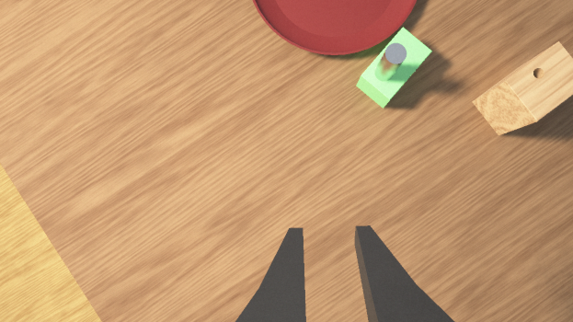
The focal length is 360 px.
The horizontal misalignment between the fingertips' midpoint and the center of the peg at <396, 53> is 16 centimeters.
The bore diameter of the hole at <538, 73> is 1 centimeter.
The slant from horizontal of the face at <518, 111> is 90°.
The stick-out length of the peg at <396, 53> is 4 centimeters.
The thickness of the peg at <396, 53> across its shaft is 2 centimeters.
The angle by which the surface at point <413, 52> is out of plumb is 90°.
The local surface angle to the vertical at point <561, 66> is 90°.
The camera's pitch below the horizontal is 82°.
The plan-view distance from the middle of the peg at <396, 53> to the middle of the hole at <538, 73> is 13 centimeters.
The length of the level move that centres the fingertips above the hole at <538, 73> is 24 centimeters.
